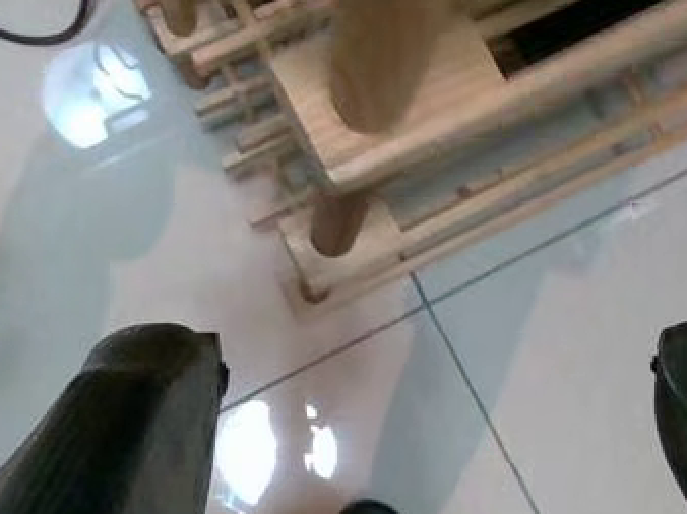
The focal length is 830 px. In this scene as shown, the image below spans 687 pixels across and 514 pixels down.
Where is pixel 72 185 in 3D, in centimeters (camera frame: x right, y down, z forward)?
(-22.5, -5.7, 68.3)

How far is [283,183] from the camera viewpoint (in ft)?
2.242

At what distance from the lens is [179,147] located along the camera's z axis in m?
0.691

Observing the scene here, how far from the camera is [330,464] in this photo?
65.4 centimetres

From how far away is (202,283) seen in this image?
0.674m

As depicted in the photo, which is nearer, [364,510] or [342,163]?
[342,163]

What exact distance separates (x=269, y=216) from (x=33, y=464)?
2.019ft

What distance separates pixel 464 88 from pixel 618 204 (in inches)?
21.07

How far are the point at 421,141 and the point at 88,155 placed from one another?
53.8 centimetres

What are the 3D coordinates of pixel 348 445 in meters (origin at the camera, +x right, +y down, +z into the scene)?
(0.004, 0.156, 0.657)

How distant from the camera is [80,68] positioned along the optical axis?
69.8cm

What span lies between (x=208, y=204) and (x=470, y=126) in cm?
49.8

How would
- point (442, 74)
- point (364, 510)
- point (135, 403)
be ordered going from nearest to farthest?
1. point (135, 403)
2. point (442, 74)
3. point (364, 510)

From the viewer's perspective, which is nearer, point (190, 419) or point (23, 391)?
point (190, 419)

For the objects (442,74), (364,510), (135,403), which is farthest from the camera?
(364,510)

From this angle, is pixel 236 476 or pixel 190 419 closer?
pixel 190 419

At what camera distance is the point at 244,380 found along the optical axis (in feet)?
2.177

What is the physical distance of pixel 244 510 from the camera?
0.646 meters

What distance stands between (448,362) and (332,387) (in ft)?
0.322

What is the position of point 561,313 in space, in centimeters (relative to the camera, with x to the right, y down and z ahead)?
(18.5, 5.0, 68.1)

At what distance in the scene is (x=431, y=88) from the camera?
20.5 centimetres

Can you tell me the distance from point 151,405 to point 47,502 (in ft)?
0.049

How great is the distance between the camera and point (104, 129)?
27.21 inches
